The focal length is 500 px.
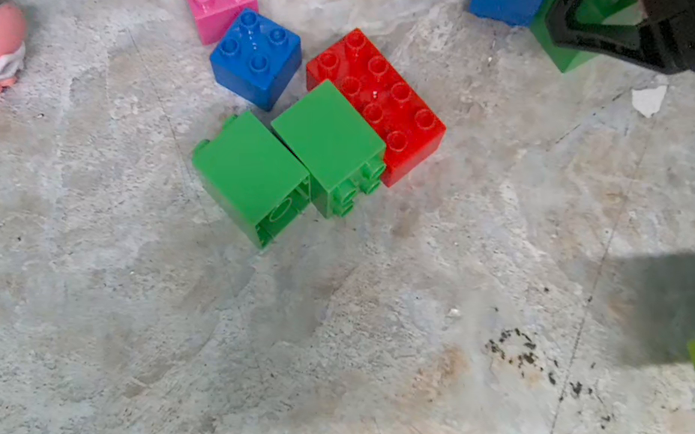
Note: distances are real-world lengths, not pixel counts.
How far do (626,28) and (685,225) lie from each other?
0.089 metres

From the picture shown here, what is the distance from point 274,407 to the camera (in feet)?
0.676

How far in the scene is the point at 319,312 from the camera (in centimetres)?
21.9

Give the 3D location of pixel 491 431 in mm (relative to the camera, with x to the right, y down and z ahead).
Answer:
(59, 83, 208)

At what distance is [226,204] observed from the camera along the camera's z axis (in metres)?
0.208

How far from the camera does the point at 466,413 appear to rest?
209 millimetres

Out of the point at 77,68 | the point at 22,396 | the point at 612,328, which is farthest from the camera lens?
the point at 77,68

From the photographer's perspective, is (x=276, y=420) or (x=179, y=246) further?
(x=179, y=246)

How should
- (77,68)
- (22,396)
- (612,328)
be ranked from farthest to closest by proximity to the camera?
(77,68) → (612,328) → (22,396)

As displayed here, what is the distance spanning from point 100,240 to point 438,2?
20.3 centimetres

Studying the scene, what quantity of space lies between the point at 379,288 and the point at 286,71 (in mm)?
105

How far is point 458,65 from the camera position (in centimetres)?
26.1

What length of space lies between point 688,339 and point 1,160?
321 millimetres

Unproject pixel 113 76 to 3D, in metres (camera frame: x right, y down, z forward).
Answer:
(-0.117, -0.065, 0.250)

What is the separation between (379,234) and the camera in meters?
0.231

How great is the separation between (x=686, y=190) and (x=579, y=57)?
7.8cm

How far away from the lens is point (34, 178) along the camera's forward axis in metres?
0.231

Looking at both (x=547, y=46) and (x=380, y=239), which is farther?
(x=547, y=46)

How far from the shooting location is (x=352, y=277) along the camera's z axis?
0.224 metres

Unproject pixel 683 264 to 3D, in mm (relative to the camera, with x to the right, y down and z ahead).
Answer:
(151, 21, 234)

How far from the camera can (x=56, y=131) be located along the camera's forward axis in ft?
0.784

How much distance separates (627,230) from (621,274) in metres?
0.020

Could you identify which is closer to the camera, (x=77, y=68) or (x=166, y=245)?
(x=166, y=245)
